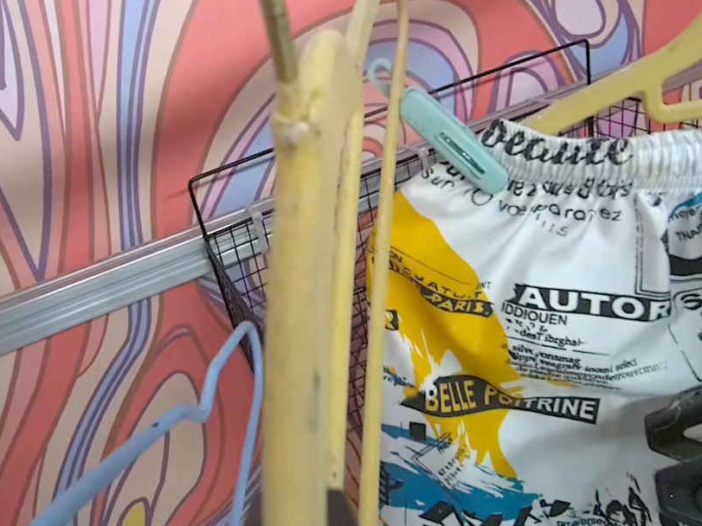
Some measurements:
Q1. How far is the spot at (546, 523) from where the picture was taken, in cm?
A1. roughly 34.2 centimeters

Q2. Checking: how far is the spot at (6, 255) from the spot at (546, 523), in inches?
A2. roughly 15.4 inches

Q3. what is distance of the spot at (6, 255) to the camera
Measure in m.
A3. roughly 0.410 meters

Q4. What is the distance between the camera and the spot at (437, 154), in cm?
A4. roughly 27.9 centimeters

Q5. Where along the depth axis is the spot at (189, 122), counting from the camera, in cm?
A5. roughly 44.0 centimeters

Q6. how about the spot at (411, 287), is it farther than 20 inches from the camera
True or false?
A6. false

